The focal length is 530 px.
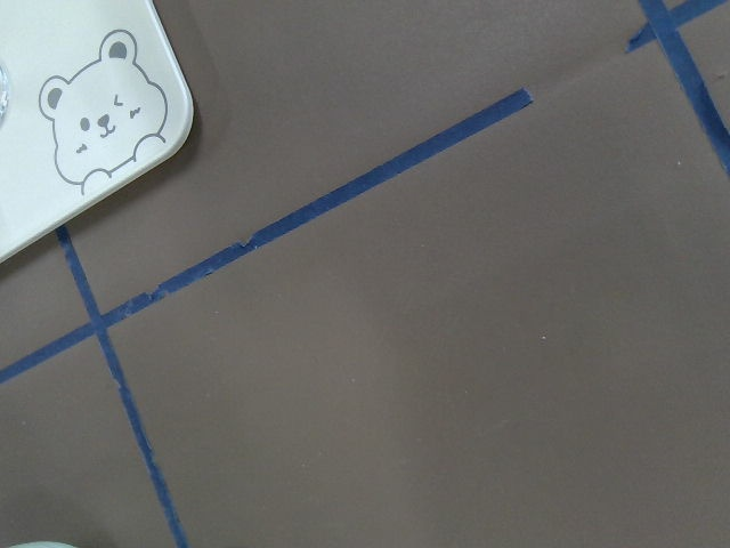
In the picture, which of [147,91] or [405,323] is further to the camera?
[147,91]

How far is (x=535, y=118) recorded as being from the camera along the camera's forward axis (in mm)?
289

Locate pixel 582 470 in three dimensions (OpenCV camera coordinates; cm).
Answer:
(11.7, 10.8, 28.7)

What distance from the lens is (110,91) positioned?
0.367 meters

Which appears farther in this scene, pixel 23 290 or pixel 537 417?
pixel 23 290

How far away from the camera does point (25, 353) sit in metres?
0.398

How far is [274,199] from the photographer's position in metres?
0.335

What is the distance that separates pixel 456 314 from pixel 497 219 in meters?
0.059

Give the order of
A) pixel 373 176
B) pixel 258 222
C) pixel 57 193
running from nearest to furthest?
pixel 373 176 < pixel 258 222 < pixel 57 193

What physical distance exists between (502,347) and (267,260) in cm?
15.4

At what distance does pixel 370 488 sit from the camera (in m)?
0.322

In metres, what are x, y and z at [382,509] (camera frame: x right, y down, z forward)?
(0.010, 0.144, 0.320)

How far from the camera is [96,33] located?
0.370 m

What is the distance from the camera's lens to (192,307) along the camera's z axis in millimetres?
355

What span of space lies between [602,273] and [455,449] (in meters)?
0.129

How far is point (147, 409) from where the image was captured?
36.7 centimetres

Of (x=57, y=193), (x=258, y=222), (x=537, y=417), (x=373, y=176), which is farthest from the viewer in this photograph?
(x=57, y=193)

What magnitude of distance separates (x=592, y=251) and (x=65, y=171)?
0.357 m

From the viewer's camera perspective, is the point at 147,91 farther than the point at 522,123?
Yes

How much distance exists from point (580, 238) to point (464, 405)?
114mm

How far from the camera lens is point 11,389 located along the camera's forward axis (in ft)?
1.324

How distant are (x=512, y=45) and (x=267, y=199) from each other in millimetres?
170

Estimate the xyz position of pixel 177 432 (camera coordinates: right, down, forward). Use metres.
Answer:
(-0.129, 0.109, 0.361)
